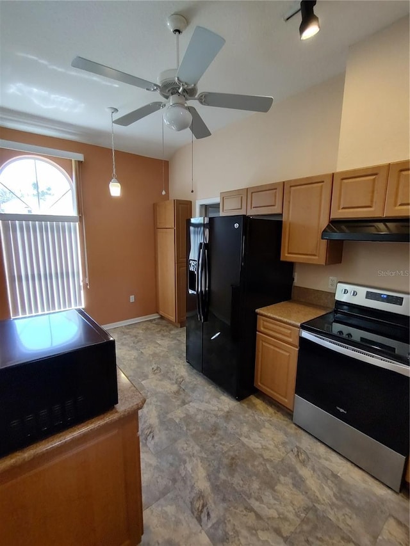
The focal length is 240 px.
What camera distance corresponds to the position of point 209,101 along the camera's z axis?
1.66 meters

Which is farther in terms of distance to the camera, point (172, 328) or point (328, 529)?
point (172, 328)

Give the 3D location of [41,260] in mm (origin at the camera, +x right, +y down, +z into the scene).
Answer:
(-2247, -168, 3324)

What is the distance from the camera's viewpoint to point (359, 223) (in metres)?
1.78

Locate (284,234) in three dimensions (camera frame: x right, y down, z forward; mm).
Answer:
(755, -367, 2301)

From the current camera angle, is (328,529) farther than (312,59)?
No

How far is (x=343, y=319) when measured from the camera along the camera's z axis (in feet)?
6.54

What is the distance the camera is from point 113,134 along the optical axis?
3.40 metres

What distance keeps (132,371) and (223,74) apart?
10.3 feet

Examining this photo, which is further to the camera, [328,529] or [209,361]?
[209,361]

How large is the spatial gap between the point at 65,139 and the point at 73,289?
211 centimetres

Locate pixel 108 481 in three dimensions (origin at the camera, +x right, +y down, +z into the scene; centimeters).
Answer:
(-42, 90, 104)

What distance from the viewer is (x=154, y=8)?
59.2 inches

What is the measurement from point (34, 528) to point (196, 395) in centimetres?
169

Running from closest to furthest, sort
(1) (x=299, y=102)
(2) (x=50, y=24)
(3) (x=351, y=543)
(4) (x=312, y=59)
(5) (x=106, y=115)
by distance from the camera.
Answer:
(3) (x=351, y=543), (2) (x=50, y=24), (4) (x=312, y=59), (1) (x=299, y=102), (5) (x=106, y=115)

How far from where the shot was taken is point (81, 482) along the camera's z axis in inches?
38.2

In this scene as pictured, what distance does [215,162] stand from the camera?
3455 millimetres

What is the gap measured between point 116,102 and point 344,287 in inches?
115

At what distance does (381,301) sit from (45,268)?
12.7 feet

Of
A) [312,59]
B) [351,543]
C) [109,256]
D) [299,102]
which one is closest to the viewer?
[351,543]

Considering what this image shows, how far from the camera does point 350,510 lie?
1440 mm

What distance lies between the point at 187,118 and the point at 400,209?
1500 millimetres

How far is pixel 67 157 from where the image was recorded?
329 centimetres
